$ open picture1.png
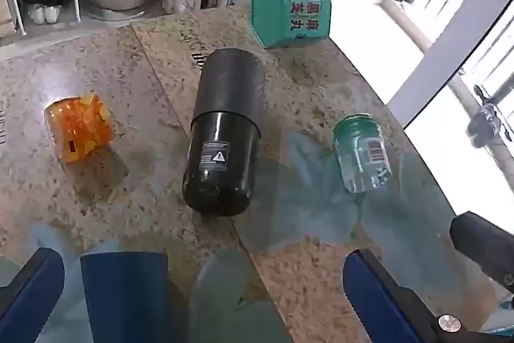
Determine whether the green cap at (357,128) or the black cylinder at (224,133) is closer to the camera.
black cylinder

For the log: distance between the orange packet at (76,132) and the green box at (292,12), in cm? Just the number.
31.6

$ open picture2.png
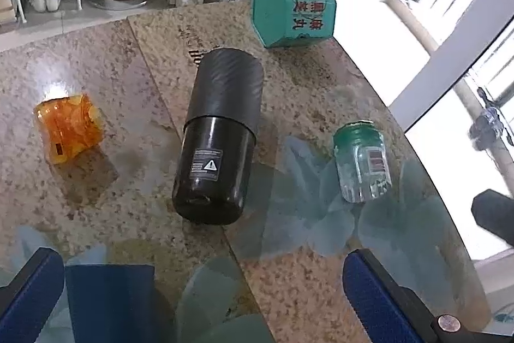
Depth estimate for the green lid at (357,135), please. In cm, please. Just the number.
34.7

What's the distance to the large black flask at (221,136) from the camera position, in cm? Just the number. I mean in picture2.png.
29.5

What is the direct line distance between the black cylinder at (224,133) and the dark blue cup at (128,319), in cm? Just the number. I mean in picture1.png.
18.2

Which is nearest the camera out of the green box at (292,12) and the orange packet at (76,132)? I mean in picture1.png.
orange packet

